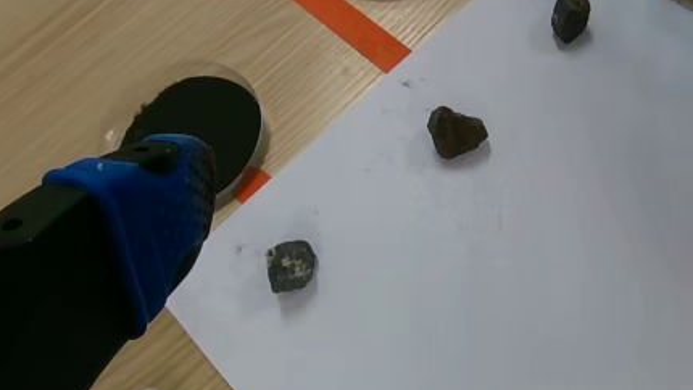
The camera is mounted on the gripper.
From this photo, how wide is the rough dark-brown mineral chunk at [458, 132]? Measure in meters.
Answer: ~0.024 m
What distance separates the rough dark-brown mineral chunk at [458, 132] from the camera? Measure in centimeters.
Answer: ~30.0 cm
